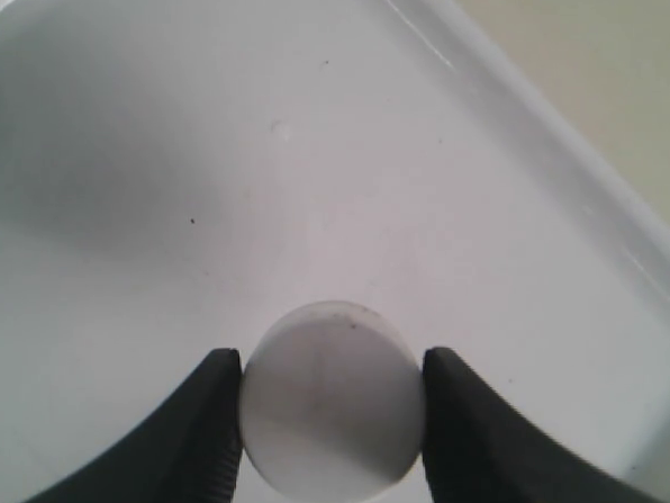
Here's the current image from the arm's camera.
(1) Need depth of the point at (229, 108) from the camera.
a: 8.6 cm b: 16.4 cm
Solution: b
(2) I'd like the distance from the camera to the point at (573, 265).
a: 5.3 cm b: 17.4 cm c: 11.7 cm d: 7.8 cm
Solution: b
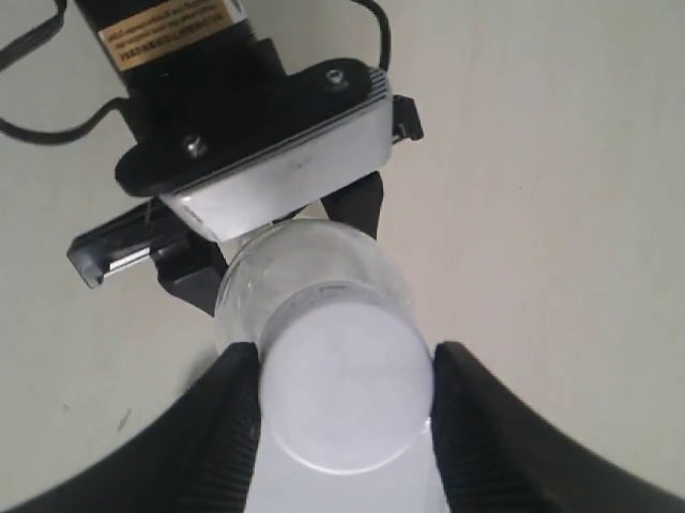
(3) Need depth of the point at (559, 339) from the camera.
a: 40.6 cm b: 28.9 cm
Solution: a
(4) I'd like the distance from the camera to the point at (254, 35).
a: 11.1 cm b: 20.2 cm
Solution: b
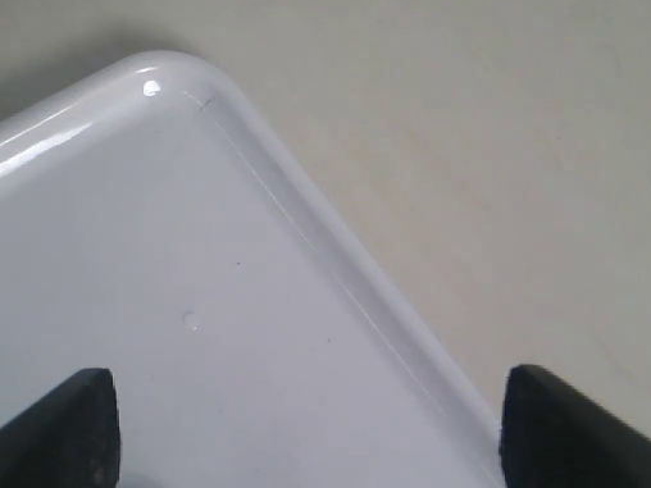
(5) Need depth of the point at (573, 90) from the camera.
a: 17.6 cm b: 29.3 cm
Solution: b
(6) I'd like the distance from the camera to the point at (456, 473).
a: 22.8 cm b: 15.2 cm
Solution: a
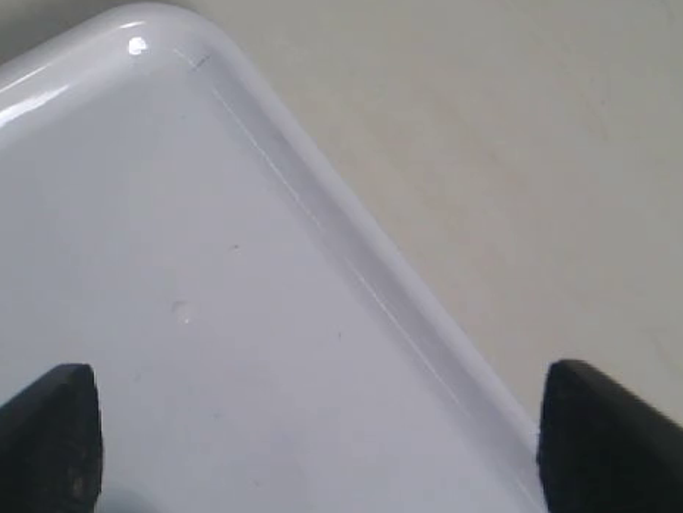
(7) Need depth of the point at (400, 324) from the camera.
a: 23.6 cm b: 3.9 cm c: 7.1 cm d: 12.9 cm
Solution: a
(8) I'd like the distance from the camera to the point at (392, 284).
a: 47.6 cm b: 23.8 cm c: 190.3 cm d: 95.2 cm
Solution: b
